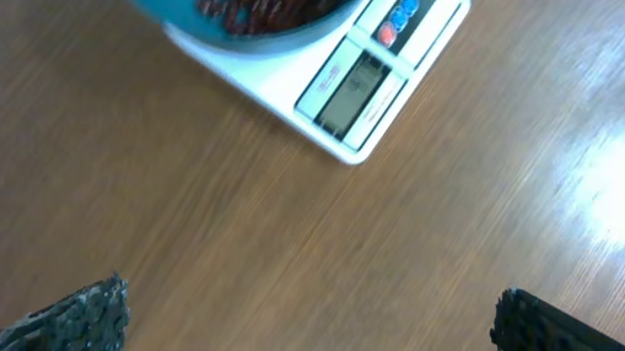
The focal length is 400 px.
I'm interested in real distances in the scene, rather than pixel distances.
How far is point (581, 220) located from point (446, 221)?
0.10 m

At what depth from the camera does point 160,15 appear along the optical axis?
7.91 inches

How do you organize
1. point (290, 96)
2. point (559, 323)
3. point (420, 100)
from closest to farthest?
point (559, 323), point (290, 96), point (420, 100)

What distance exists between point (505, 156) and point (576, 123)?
61mm

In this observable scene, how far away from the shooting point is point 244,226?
29.0 cm

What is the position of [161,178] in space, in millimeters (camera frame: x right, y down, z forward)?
(-111, 2, 295)

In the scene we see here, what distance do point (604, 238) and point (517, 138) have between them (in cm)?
9.5

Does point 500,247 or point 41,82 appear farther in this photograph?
point 41,82

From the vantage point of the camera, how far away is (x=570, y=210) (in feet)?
0.94

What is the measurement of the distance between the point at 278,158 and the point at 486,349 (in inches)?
7.85

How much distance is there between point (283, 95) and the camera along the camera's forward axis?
27.6 cm

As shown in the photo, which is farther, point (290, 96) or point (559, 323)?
point (290, 96)

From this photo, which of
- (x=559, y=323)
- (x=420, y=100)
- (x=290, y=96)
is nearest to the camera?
(x=559, y=323)

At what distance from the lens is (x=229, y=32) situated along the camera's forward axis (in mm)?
262

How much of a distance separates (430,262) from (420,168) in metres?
0.07

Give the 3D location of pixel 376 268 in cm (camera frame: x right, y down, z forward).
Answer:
(4.5, 6.6, 28.5)

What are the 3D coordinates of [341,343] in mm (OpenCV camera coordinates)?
(21, 117, 280)

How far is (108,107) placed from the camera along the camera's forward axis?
0.991 ft

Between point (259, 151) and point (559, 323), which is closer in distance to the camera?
point (559, 323)

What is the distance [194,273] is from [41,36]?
0.22m

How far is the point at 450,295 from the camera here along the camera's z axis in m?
0.28

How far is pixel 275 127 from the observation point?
0.30 metres

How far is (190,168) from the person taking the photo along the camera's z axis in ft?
0.97
